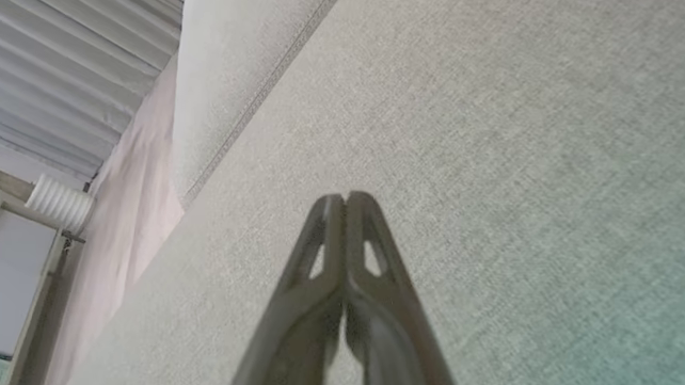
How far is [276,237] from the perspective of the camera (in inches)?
10.31

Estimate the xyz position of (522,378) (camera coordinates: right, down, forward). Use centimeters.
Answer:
(4.6, 4.8, 13.8)

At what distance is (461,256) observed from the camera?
0.550 ft

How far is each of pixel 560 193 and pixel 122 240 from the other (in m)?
2.427

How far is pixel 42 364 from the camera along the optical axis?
2.508m

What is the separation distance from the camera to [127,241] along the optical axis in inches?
88.53

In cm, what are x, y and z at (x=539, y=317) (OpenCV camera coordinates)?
(5.2, 3.3, 14.1)

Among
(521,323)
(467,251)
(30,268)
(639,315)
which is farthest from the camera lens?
(30,268)

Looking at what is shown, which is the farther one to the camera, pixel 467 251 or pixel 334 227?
pixel 467 251

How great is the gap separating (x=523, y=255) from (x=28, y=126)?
165.18 inches

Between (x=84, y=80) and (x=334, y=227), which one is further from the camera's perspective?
(x=84, y=80)

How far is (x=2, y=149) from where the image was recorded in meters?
3.610

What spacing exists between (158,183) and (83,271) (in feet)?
2.634

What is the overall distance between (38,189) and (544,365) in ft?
11.717

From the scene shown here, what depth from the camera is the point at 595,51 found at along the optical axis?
6.30 inches

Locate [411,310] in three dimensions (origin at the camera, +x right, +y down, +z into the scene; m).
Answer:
(0.010, 0.017, 0.074)

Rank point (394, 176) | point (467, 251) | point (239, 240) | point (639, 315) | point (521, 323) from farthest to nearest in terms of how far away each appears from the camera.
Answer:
1. point (239, 240)
2. point (394, 176)
3. point (467, 251)
4. point (521, 323)
5. point (639, 315)

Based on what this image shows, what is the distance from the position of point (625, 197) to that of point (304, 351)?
10.3 centimetres

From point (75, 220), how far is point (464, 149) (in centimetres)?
348.9

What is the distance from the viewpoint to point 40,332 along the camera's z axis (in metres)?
2.735

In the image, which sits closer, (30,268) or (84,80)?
(30,268)

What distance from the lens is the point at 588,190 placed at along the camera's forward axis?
144 millimetres

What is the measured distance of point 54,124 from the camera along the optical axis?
3.687 m
